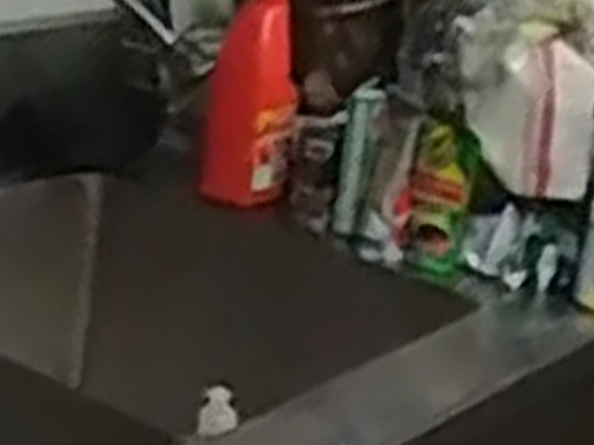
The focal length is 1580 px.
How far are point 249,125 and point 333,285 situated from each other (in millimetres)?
192

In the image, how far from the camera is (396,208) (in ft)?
5.373

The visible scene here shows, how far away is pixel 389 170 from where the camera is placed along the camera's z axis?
164.1 cm

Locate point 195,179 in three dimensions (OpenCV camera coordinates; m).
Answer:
(-0.112, -0.047, 1.736)

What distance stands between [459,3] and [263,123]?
24.5 centimetres

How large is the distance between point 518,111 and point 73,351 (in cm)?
54.2

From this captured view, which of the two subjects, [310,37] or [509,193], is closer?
[509,193]

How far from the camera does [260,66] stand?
5.609 feet

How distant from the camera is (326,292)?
1.659 m

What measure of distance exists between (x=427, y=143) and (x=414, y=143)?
1.6 cm

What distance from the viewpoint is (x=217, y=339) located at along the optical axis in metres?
1.716

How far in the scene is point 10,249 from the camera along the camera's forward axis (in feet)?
5.427

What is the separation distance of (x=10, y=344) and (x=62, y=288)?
0.281 ft

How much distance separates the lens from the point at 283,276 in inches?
66.03

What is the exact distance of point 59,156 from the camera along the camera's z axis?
1.665 meters

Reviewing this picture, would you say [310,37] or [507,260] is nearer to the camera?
[507,260]

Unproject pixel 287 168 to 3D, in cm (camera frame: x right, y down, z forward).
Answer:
(-1.0, -5.8, 169.4)

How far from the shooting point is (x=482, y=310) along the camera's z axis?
158.7cm

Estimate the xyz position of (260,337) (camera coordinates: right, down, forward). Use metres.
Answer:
(-0.039, 0.124, 1.708)

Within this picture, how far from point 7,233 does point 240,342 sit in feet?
0.915
